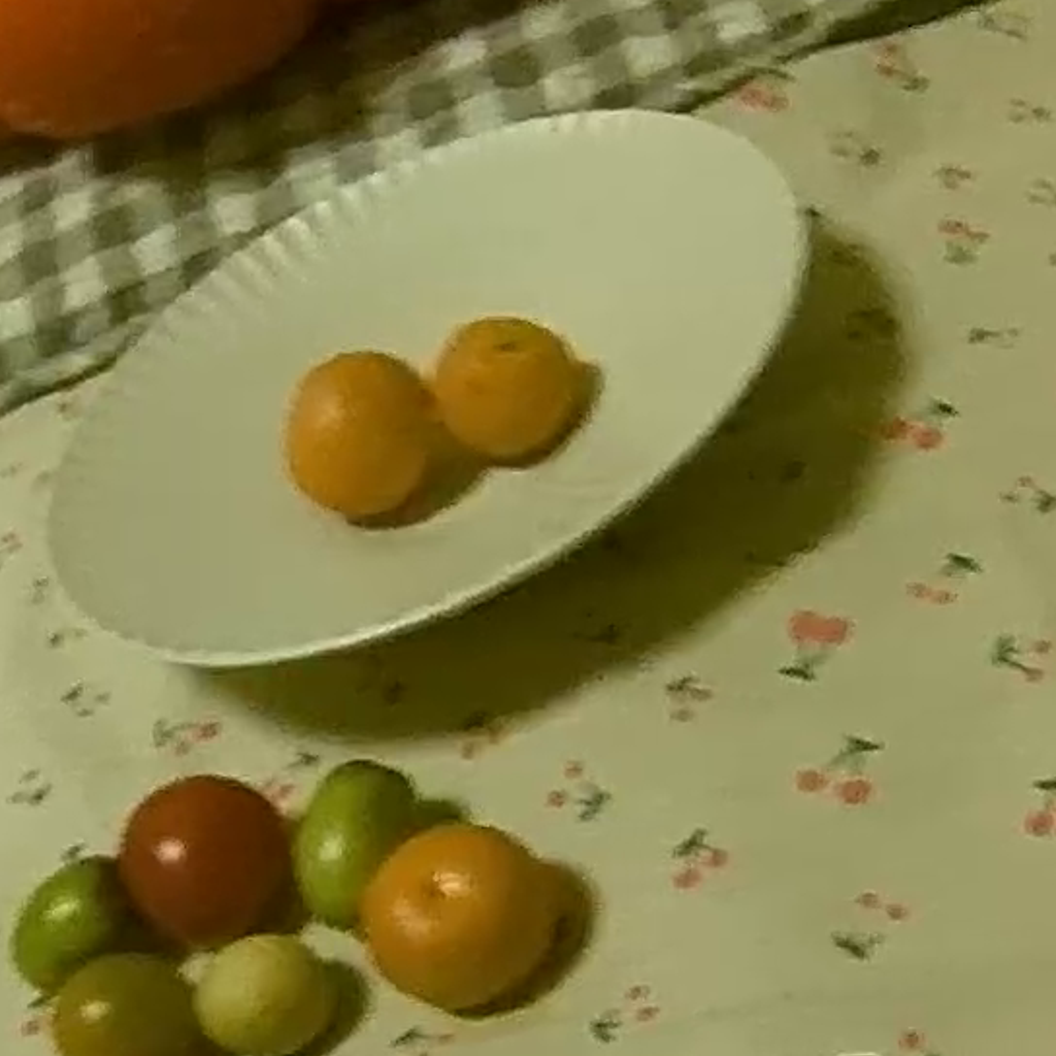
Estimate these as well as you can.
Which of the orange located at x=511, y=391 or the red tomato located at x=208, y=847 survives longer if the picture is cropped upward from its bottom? The orange.
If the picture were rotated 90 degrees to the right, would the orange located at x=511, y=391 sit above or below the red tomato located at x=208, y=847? Below.
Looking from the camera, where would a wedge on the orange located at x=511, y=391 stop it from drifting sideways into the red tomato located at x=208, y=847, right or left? Left.
